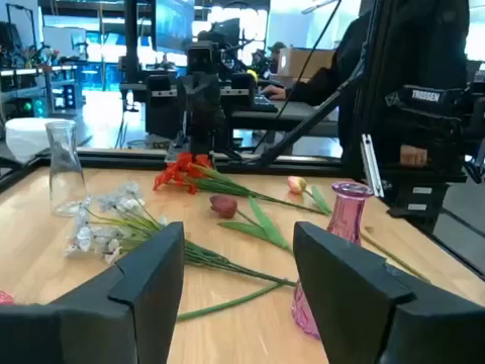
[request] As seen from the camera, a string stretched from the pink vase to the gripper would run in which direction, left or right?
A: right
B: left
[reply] B: left
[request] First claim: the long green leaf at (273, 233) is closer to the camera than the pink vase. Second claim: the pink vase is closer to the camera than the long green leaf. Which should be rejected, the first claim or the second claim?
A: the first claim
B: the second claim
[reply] A: the first claim
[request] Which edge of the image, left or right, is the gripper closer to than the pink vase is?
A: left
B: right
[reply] A: left
